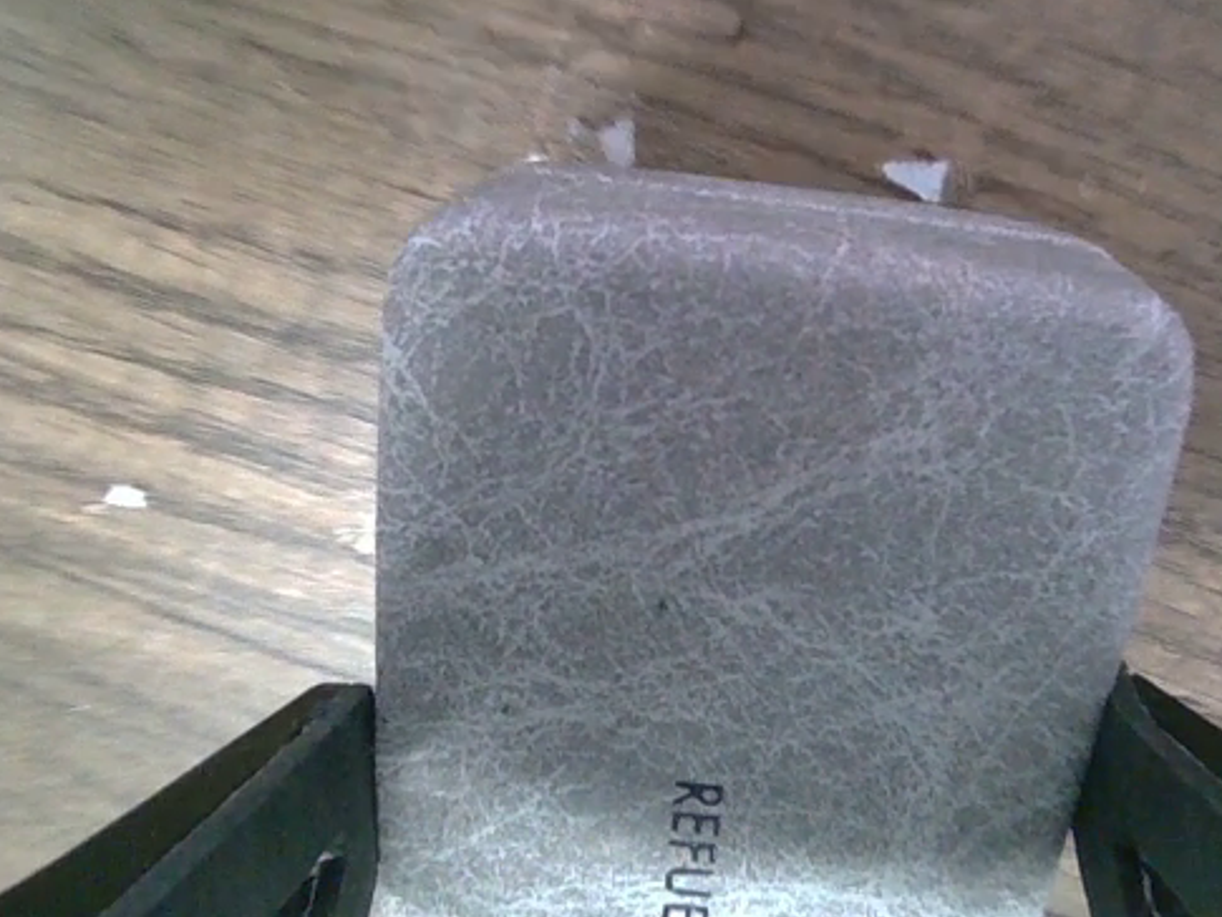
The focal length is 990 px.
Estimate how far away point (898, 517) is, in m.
0.079
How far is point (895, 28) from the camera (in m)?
0.115
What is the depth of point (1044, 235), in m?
0.088
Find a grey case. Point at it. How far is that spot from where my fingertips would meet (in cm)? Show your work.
Where the fingertips would meet: pixel (727, 737), depth ≈ 9.5 cm
Grey case: pixel (774, 484), depth ≈ 7.8 cm
Ahead = object depth - fingertip depth = 7.8 - 9.5 = -1.7 cm
Right of the fingertips ≈ 0.3 cm
Down from the fingertips ≈ -2.6 cm
Straight-line distance = √(ahead² + right² + down²) = √((-1.7)² + 0.3² + (-2.6)²) = 3.1 cm
